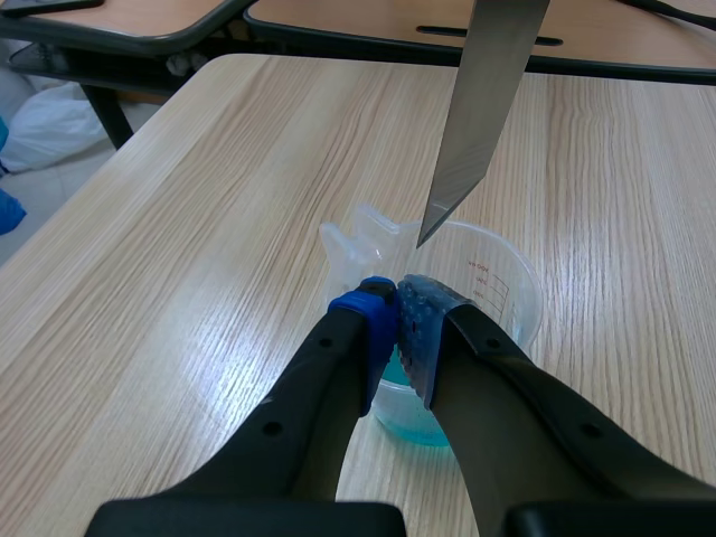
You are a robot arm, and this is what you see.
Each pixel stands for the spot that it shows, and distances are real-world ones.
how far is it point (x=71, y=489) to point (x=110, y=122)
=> ~1.325 m
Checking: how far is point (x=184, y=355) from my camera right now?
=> ~0.281 m
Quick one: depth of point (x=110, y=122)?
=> ~1.277 m
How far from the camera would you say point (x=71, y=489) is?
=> ~0.233 m
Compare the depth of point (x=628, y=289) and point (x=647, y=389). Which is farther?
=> point (x=628, y=289)
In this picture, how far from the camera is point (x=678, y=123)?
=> ~0.404 m
